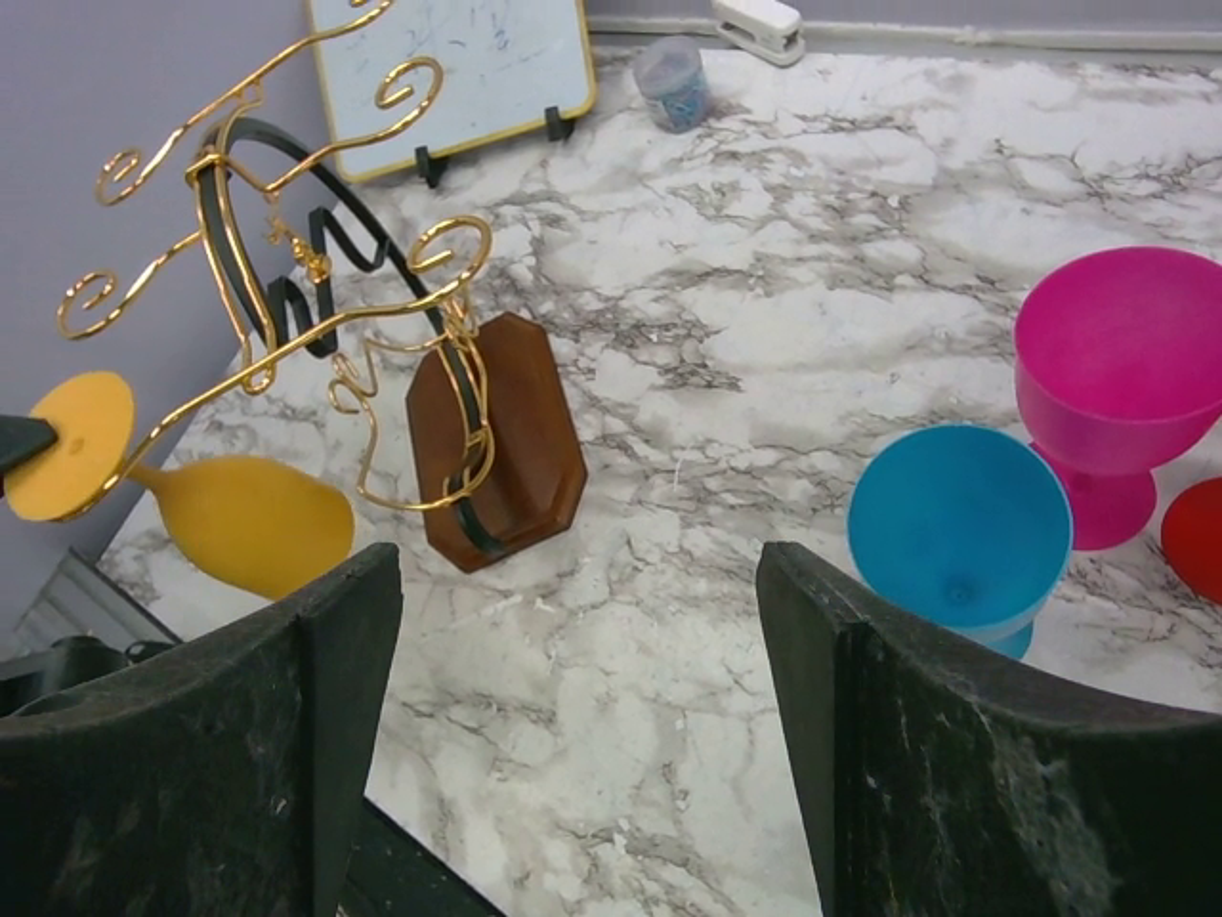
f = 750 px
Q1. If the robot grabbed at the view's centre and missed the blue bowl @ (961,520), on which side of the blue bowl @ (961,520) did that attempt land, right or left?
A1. left

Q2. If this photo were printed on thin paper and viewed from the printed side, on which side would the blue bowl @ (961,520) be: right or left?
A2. right

